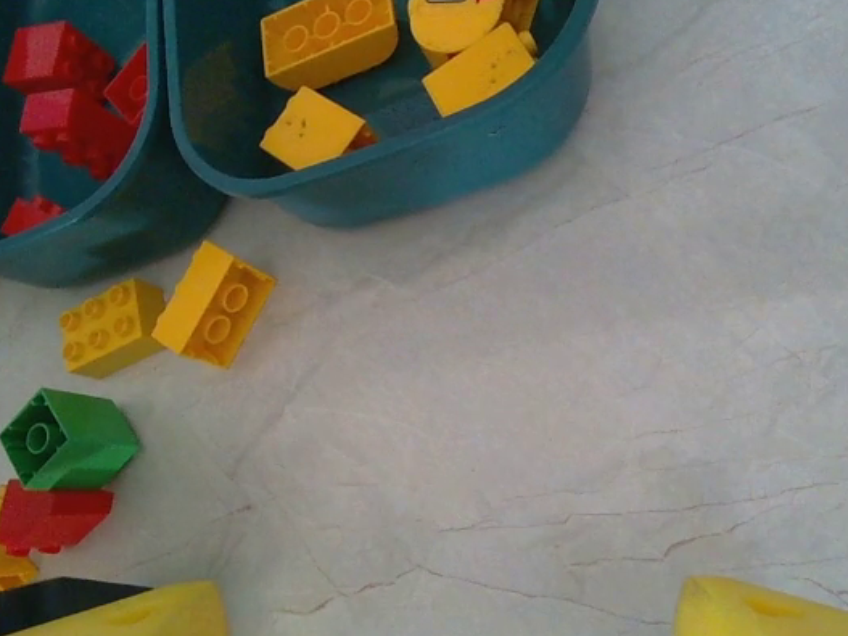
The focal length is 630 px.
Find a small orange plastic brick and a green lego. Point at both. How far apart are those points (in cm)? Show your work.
Small orange plastic brick: pixel (214, 306), depth ≈ 27.4 cm
Green lego: pixel (68, 440), depth ≈ 26.1 cm
Gap across the image ≈ 8.1 cm
Depth gap = 27.4 - 26.1 = 1.3 cm
Total distance = √(gap across the image² + depth gap²) = √(8.1² + 1.3²) = 8.2 cm
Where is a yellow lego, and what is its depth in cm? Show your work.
Position in the image: (340, 33)
Opposite edges: (264, 61), (393, 11)
Span in the image = √((393 - 264)² + (61 - 11)²) = 138 px
Actual span ≈ 6.3 cm
Distance from the camera = focal length · actual span / span in the image = 630 · 6.3 / 138 = 28.8 cm
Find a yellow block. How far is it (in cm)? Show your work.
Position in the image: (108, 332)
Opposite edges: (98, 296), (131, 365)
Span in the image = √((131 - 98)² + (365 - 296)²) = 76 px
Actual span ≈ 3.5 cm
Distance from the camera = focal length · actual span / span in the image = 630 · 3.5 / 76 = 29.0 cm
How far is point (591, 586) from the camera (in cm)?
22.0
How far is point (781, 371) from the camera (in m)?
0.211
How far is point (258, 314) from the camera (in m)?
0.291
